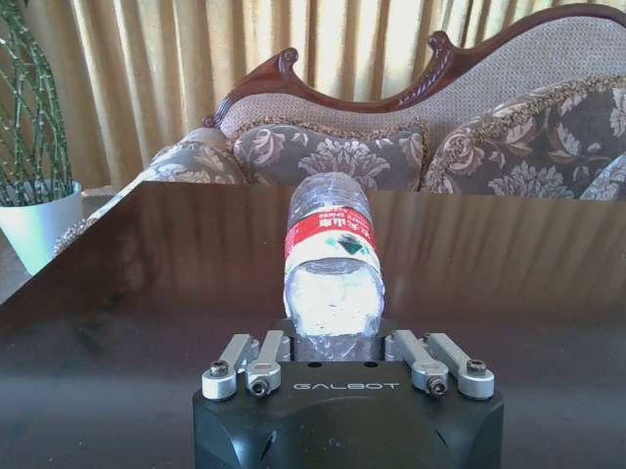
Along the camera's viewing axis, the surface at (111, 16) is 184 cm out.
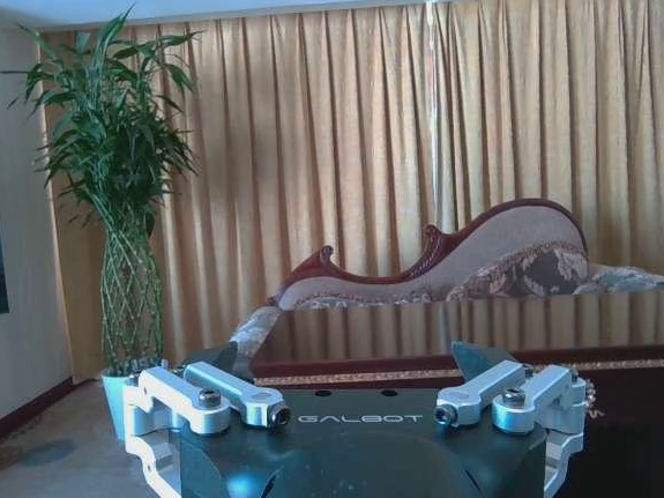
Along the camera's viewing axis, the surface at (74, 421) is 252 cm out.
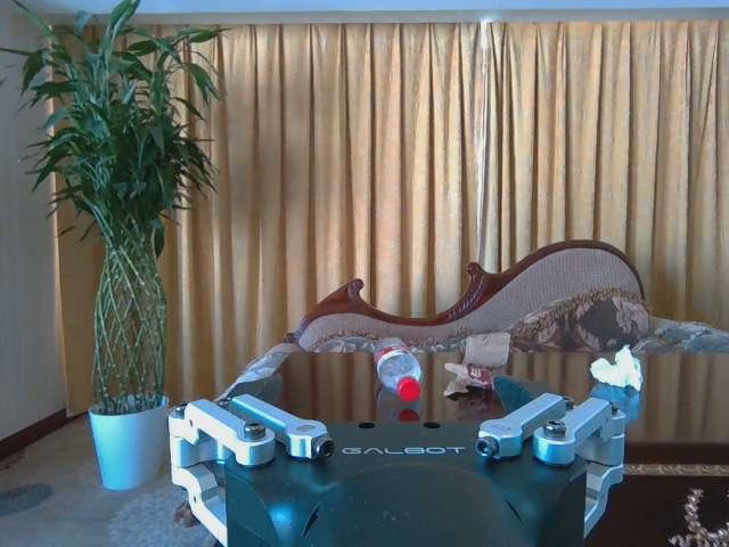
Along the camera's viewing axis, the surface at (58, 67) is 187 cm out.
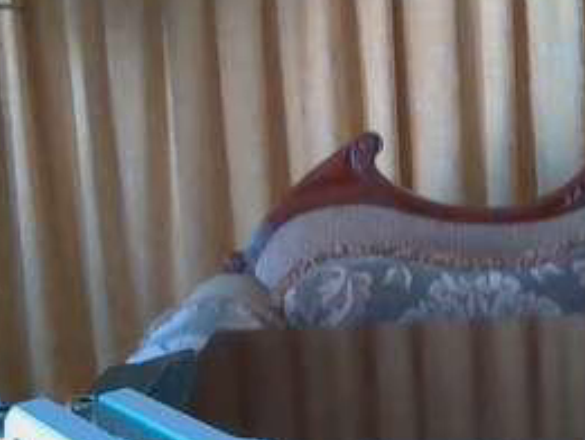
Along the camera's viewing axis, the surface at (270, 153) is 259 cm out.
